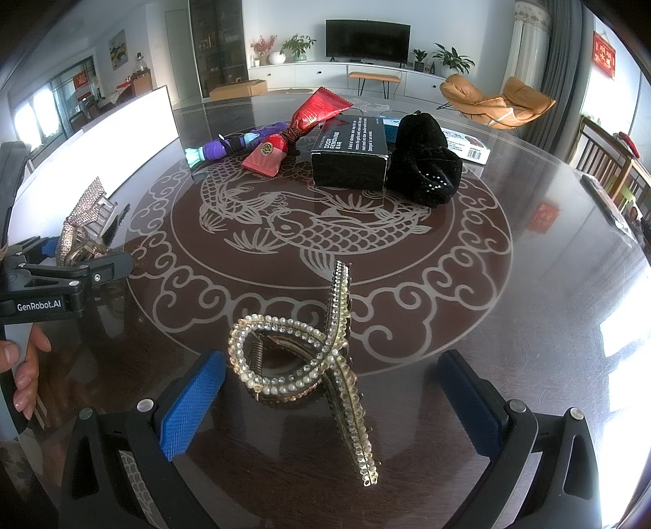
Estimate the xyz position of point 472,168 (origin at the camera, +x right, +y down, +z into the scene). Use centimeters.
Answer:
(16.4, -12.8, 23.6)

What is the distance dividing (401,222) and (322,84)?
2.73m

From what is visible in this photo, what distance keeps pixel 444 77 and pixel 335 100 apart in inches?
101.66

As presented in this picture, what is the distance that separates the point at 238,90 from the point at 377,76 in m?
1.43

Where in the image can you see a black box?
(350, 151)

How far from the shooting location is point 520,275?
0.477ft

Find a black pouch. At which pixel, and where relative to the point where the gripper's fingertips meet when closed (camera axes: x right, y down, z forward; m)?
(423, 163), offset (0.071, -0.126, 0.042)

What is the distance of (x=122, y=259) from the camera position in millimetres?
135

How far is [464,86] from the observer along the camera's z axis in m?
1.31

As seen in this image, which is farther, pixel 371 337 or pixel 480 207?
pixel 480 207

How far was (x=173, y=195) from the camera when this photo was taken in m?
0.20

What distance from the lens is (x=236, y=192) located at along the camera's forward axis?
0.20 meters

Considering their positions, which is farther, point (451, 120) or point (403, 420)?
point (451, 120)

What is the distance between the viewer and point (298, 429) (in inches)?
3.76

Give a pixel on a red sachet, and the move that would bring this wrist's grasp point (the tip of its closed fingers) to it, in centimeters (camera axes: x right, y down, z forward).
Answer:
(293,130), offset (-3.6, -17.9, 8.2)

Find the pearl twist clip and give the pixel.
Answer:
(309,350)

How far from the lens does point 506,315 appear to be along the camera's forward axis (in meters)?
0.13

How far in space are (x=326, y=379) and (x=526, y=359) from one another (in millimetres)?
119

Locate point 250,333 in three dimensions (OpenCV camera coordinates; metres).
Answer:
(-0.032, 0.022, 0.097)

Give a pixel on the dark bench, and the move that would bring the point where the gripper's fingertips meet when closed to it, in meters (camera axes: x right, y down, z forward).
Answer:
[529,326], offset (0.126, -0.006, -0.008)

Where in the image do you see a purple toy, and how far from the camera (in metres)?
(228, 145), 0.226 metres

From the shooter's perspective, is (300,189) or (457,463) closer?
(457,463)

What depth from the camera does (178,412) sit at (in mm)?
64
